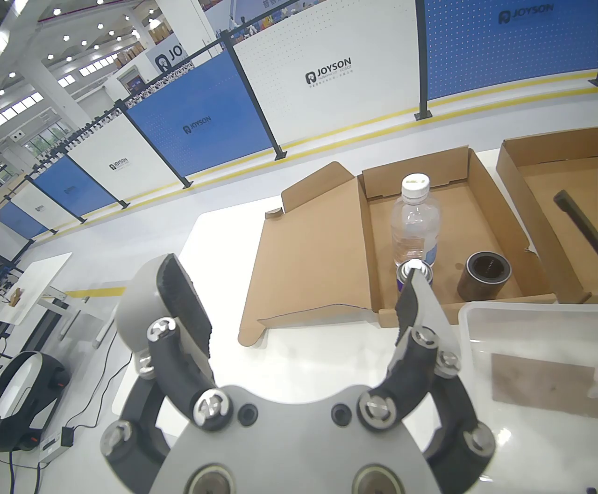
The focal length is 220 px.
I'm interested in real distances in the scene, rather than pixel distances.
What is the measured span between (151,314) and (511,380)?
1.299 ft

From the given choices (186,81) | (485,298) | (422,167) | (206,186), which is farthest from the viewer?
(206,186)

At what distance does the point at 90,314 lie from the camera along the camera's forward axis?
1.875 m

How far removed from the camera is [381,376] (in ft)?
1.055

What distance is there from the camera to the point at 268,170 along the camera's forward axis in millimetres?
2477

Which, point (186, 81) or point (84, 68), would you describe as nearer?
point (186, 81)

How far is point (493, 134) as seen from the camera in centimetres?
155.7

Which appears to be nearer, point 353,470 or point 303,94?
point 353,470

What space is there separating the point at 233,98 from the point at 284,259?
2411mm

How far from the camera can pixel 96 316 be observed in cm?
186.7

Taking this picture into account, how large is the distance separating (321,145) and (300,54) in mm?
789

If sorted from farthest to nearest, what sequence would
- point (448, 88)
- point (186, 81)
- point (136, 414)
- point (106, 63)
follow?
point (106, 63)
point (186, 81)
point (448, 88)
point (136, 414)

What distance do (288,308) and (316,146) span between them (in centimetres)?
233.1

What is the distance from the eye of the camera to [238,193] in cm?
243.9

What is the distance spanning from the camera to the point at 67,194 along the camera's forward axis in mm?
3789

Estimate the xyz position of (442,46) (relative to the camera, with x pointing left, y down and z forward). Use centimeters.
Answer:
(-116.5, -166.1, 161.5)

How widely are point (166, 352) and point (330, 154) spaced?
2396 mm

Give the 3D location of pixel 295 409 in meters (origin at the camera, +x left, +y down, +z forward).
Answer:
(0.000, 0.042, 0.060)

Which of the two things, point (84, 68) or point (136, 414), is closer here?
point (136, 414)

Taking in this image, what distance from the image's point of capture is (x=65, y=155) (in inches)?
121.36

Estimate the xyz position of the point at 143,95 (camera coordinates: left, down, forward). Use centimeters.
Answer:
(160.8, -171.4, 225.2)

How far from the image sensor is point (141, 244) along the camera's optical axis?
2.636 m

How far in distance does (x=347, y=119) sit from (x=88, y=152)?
11.715ft
